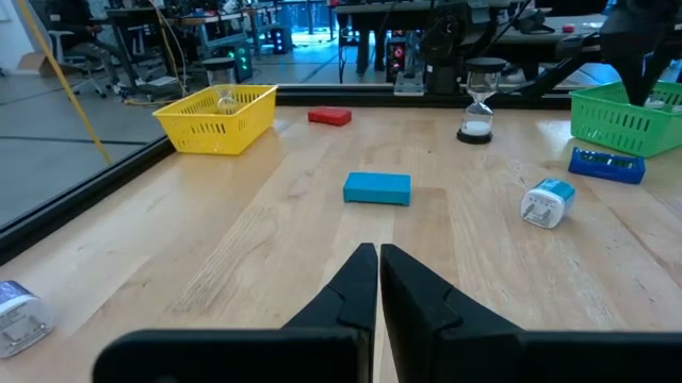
Tell me the distance from the viewpoint to the blue rectangle at (379, 187). Reply in plain English.
0.321 m or so.

How long is the blue rectangle at (379, 187)? Reply in plain English.
I'd guess 0.060 m.

